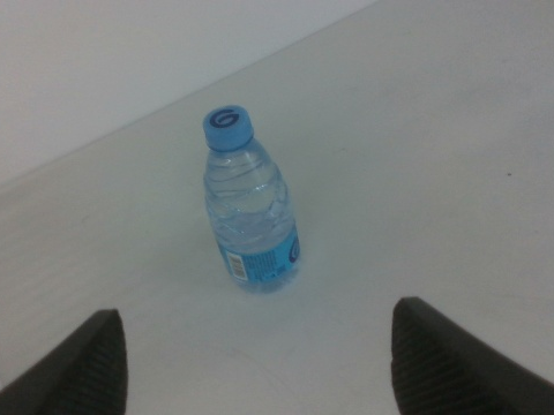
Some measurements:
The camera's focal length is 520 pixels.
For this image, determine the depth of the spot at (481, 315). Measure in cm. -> 39 centimetres
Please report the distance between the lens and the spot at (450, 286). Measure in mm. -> 412 millimetres
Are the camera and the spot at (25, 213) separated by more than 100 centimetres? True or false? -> false
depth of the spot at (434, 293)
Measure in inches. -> 16 inches
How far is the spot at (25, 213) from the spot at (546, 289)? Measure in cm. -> 50 centimetres
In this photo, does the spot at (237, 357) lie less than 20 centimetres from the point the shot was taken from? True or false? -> false
